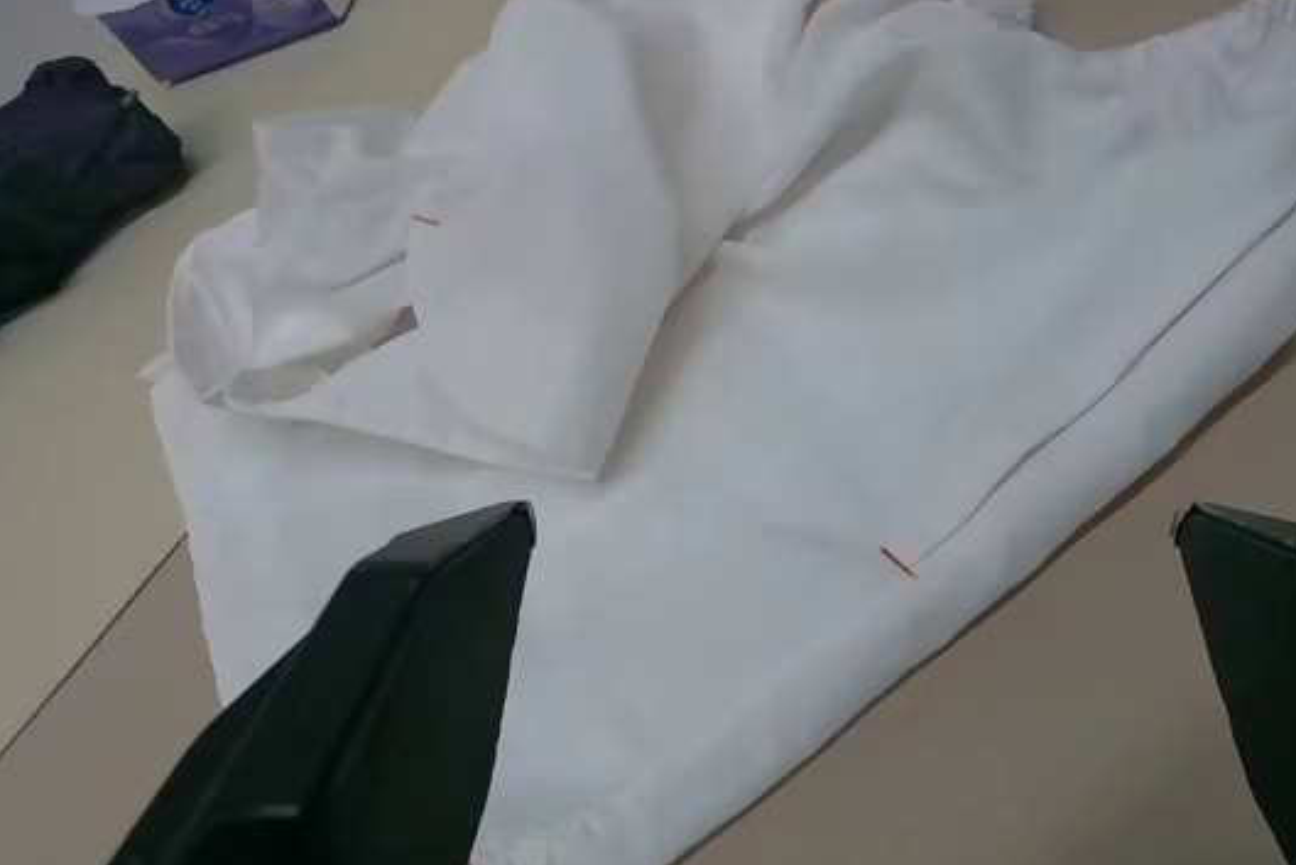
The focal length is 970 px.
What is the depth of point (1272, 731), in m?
0.086
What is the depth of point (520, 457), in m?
0.257
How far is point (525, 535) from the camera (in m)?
0.101
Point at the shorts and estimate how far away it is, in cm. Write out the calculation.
Position in the image: (787, 334)
Edges: (214, 659), (1171, 33)
Apparent size = sqrt((1171 - 214)^2 + (659 - 33)^2) = 1144 px
Physical size ≈ 32.5 cm
Distance from the camera = focal length * physical size / apparent size = 970 * 32.5 / 1144 = 27.6 cm
